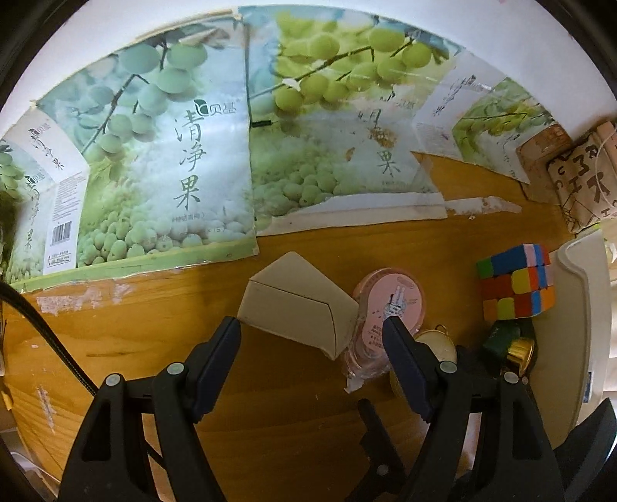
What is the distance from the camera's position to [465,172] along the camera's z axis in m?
0.196

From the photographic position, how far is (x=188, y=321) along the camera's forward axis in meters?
0.129

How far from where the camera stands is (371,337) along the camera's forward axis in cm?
12.7

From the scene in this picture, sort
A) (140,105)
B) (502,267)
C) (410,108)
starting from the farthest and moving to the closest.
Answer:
(410,108), (502,267), (140,105)

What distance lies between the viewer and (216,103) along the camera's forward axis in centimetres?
13.5

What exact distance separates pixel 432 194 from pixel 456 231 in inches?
1.52

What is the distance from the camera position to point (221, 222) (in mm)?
145

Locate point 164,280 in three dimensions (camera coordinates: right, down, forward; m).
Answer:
(-0.093, 0.015, 0.132)

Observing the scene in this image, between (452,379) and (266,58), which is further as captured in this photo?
(266,58)

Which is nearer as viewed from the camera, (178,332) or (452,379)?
(452,379)

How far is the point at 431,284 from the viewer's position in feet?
0.523

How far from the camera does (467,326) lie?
157 mm

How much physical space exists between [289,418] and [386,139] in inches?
9.01

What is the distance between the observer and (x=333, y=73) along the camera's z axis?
0.428 feet

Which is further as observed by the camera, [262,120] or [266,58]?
[262,120]

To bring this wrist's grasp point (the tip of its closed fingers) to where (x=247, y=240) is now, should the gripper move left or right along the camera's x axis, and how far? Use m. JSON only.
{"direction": "left", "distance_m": 0.038}

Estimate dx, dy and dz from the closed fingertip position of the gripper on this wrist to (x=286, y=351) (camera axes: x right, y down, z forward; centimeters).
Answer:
(-1.3, 2.1, 0.4)

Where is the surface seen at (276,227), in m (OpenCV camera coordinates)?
(-0.021, -0.019, 0.150)

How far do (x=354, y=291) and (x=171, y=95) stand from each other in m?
0.182

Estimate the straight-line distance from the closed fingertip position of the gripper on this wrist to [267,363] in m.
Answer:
0.038

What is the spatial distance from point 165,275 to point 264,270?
7.0 cm

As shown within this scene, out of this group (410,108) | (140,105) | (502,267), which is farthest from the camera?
(410,108)

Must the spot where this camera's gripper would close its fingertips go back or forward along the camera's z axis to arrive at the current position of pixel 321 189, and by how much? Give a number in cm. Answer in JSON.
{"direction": "forward", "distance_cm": 3.0}

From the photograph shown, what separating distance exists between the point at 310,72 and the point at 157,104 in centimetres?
11.0

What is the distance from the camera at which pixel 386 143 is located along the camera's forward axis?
18.2 centimetres

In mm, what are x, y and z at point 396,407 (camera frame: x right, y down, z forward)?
(61, 105, 135)

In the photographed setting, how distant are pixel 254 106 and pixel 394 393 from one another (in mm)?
231
